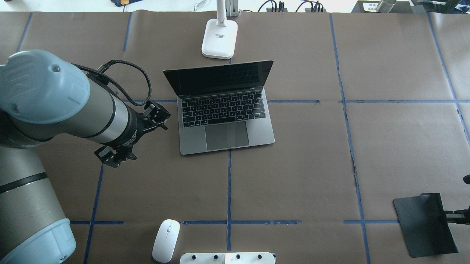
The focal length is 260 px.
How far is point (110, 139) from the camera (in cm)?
38.3
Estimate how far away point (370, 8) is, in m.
1.082
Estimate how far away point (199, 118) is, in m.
0.862
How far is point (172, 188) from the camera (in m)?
0.793
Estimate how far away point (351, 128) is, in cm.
86.1
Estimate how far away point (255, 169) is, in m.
0.813
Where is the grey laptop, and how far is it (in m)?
(200, 92), 0.895 m
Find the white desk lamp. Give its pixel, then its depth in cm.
(219, 40), 96.6 cm
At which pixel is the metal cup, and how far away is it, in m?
(385, 6), 1.075 m
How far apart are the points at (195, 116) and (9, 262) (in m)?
0.626
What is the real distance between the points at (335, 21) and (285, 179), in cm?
67.9
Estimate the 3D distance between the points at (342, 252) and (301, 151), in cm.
31.1
